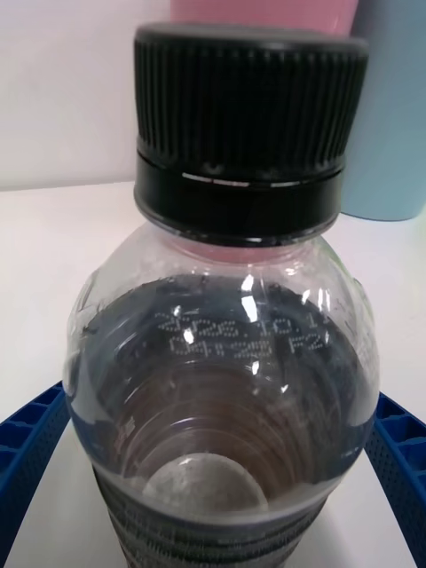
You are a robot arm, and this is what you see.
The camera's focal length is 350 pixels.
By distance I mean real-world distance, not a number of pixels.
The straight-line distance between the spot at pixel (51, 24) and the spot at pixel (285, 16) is 9.5 inches.
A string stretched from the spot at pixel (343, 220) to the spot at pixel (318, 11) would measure 8.2 inches.
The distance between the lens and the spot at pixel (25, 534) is 5.8 inches.
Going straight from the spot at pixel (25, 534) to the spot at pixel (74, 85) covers 15.8 inches.
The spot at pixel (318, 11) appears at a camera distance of 9.6 inches.
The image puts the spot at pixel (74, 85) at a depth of 14.8 inches.
